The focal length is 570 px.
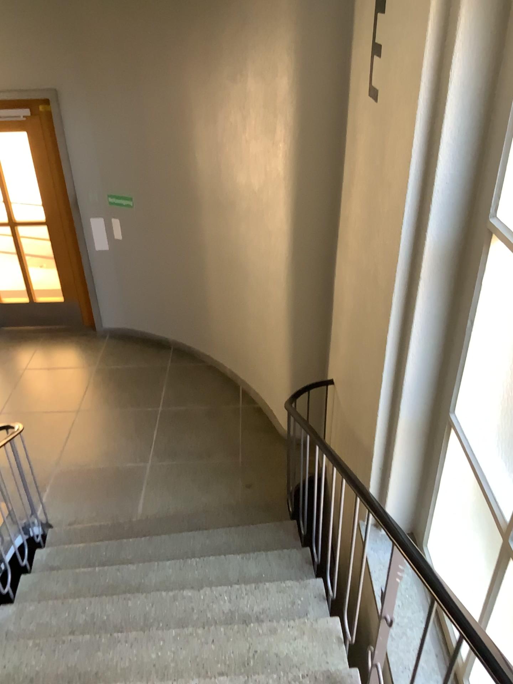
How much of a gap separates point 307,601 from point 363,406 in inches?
42.8

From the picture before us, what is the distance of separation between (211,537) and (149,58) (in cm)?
370

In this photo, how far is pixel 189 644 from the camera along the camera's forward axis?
246cm

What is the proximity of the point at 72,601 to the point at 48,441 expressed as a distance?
212cm

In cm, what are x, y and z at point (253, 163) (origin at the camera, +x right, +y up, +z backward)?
(-1, 121, -402)

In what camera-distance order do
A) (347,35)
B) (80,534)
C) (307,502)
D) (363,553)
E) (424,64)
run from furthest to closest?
(80,534)
(307,502)
(347,35)
(363,553)
(424,64)

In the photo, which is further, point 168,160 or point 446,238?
point 168,160

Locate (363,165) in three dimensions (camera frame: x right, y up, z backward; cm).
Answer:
(58, 90, -305)

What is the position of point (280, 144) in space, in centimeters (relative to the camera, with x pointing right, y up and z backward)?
(16, 121, -364)

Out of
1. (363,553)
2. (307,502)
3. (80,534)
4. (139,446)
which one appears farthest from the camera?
(139,446)

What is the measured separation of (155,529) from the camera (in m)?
3.66

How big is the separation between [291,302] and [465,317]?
1.94 meters

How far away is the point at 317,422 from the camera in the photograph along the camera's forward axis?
4.01 metres

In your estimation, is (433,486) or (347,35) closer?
(433,486)

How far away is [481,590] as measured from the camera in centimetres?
202

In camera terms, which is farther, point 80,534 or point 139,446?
point 139,446

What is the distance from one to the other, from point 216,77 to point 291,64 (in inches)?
37.9

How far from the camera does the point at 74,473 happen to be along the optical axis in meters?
4.39

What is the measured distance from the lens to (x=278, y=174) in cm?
378

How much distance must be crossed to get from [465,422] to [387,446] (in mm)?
486

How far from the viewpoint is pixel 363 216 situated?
313 cm

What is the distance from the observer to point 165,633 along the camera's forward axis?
8.27ft

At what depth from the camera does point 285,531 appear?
3.58 metres
